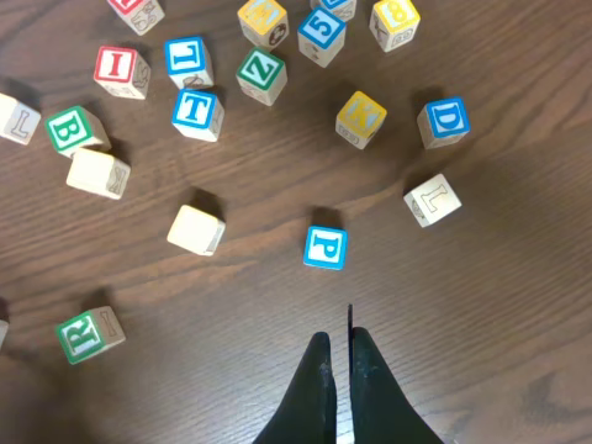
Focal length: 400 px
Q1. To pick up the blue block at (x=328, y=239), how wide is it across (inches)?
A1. approximately 1.2 in

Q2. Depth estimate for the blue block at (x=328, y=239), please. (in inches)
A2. approximately 12.1 in

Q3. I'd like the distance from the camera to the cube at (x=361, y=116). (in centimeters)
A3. approximately 32.3 cm

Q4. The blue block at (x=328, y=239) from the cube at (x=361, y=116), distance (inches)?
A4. approximately 4.1 in

